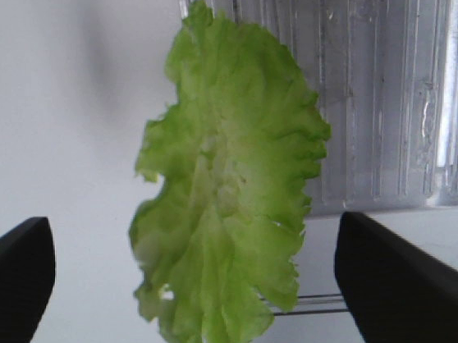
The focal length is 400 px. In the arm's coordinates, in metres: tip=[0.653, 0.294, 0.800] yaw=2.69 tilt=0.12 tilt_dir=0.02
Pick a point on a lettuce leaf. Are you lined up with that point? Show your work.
Lettuce leaf: at (236, 148)
Where the gripper would land: (193, 243)
Offset right in the image: about 0.012 m
Offset up in the image: about 0.014 m
Image right, in the arm's axes = (cos(yaw), sin(yaw)) = (cos(2.69), sin(2.69)) = (-0.900, 0.436)
Image up, in the arm's axes = (-sin(yaw), cos(yaw)) = (-0.436, -0.900)
Move = offset right * image right + offset up * image up = 0.012 * (-0.900, 0.436) + 0.014 * (-0.436, -0.900) = (-0.017, -0.007) m
Goal = tip + move = (0.653, 0.294) + (-0.017, -0.007) = (0.636, 0.287) m
Distance to move = sqrt((-0.017)^2 + (-0.007)^2) = 0.018 m
Lined up (within 0.02 m)? 0.018 < 0.02, so yes
